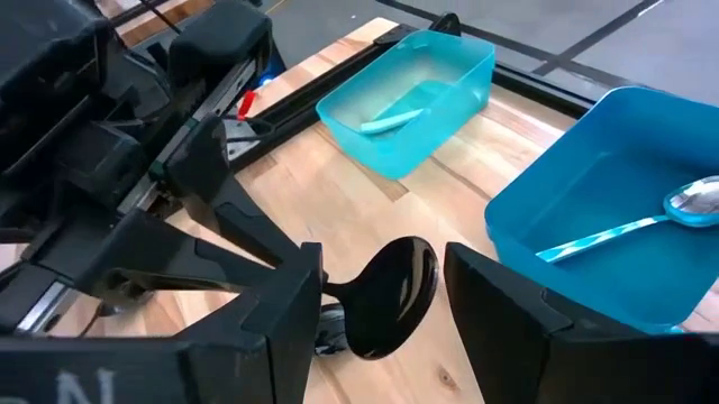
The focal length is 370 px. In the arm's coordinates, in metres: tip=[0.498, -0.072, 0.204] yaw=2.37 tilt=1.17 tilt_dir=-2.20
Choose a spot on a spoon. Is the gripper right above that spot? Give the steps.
Spoon: pixel (385, 297)
Going straight down, the gripper lands at: (404, 284)
Offset right in the picture ≈ -0.006 m
Offset up in the picture ≈ -0.002 m
Picture right, in the arm's axes = (cos(yaw), sin(yaw)) = (cos(2.37), sin(2.37)) = (-0.717, 0.697)
Picture up, in the arm's axes = (-sin(yaw), cos(yaw)) = (-0.697, -0.717)
Move = offset right × picture right + offset up × picture up = -0.006 × (-0.717, 0.697) + (-0.002) × (-0.697, -0.717) = (0.006, -0.003) m
New position = tip + move = (0.498, -0.072) + (0.006, -0.003) = (0.504, -0.075) m
Length of the move = √(0.006² + (-0.003)²) = 0.007 m
Lined up (within 0.02 m)? 0.007 < 0.02, so yes
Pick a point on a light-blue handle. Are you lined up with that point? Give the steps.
Light-blue handle: pixel (563, 251)
Going straight down, the gripper lands at: (404, 284)
Offset right in the picture ≈ 0.097 m
Offset up in the picture ≈ 0.108 m
Picture right, in the arm's axes = (cos(yaw), sin(yaw)) = (cos(2.37), sin(2.37)) = (-0.717, 0.697)
Picture up, in the arm's axes = (-sin(yaw), cos(yaw)) = (-0.697, -0.717)
Move = offset right × picture right + offset up × picture up = 0.097 × (-0.717, 0.697) + 0.108 × (-0.697, -0.717) = (-0.145, -0.010) m
New position = tip + move = (0.498, -0.072) + (-0.145, -0.010) = (0.353, -0.082) m
Length of the move = √((-0.145)² + (-0.010)²) = 0.145 m
Lined up (within 0.02 m)? 0.145 ≥ 0.02, so no
